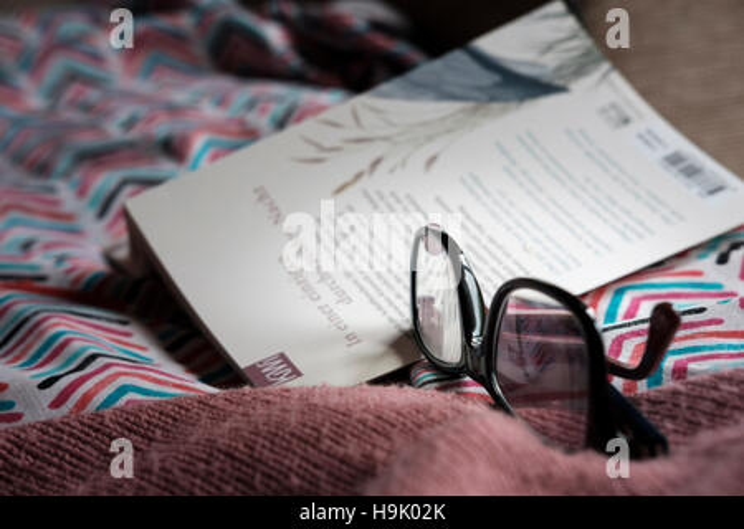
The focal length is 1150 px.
Camera-to-barcode on book cover range in centimetres? Number only.
Answer: 46.3
Determine whether the glasses temple arm at (653, 344) is located at a distance greater than 70 cm from the camera.
Answer: nope
distance from camera to the glasses lens at (544, 366) in centimetres? Number only.
Answer: 36.3
For this image, determine the depth of the surface at (592, 78). (Unit: centimetres) Number only.
Answer: 50.1
What is the distance between the glasses temple arm at (653, 344) and the barcode on book cover at (693, 174), measured point to point in centimetres? Number only.
Answer: 12.9
Depth reading at the surface at (195, 243) in centimetres? Number only.
Answer: 45.9
Camera distance of the surface at (491, 209) in centimetres? Number only.
Answer: 45.6
how far away is the surface at (290, 151) from the camera in this shot
(Unit: centimetres) Number only.
Answer: 49.4
